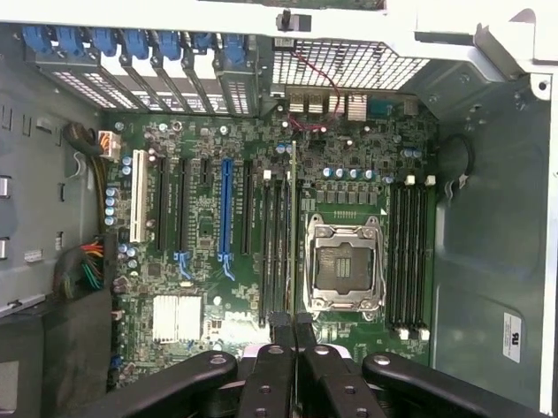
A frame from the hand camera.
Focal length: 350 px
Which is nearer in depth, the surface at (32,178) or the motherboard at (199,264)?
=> Closer: the surface at (32,178)
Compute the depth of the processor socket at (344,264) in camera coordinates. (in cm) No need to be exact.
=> 34 cm, roughly.
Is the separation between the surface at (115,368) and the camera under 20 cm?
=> No.
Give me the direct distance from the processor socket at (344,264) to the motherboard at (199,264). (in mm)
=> Somewhere around 140 mm.
